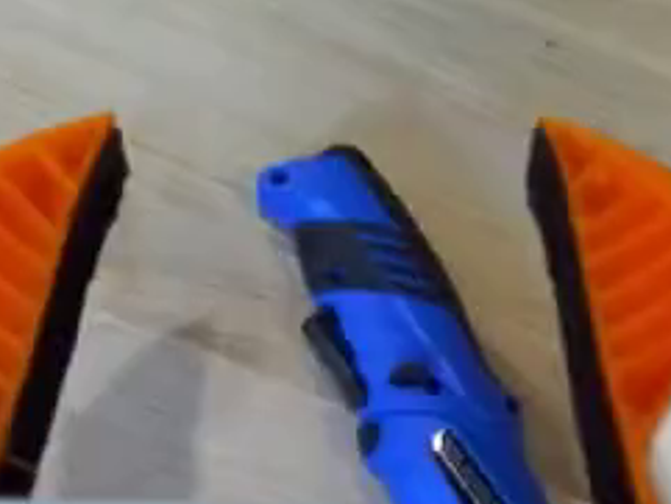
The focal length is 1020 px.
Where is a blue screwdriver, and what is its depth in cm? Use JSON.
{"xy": [405, 405], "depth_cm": 32.9}
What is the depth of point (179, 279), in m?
0.38
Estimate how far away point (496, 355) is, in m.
0.38
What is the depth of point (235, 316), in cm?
37.2
